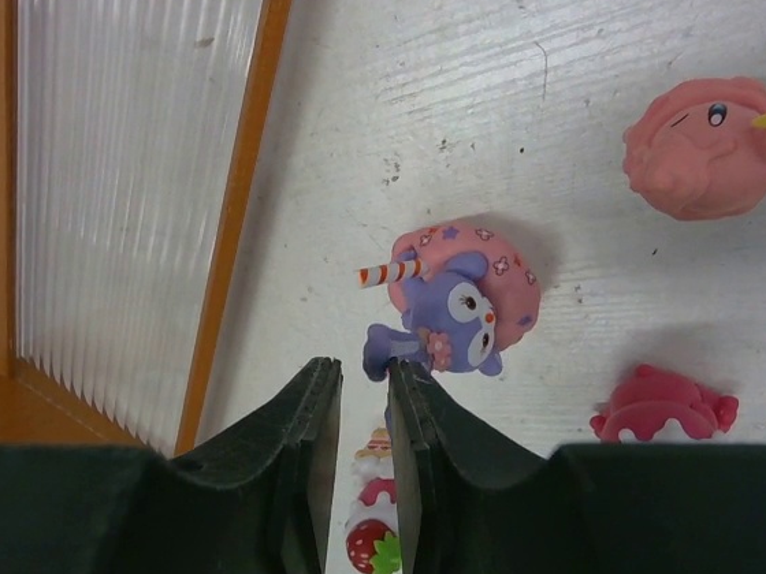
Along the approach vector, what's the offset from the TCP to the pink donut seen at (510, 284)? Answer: About 35mm along the axis.
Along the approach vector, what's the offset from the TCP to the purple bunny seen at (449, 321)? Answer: About 16mm along the axis.
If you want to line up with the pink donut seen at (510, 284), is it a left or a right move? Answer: Hmm, right.
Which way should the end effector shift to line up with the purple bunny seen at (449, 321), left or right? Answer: The purple bunny seen at (449, 321)? right.
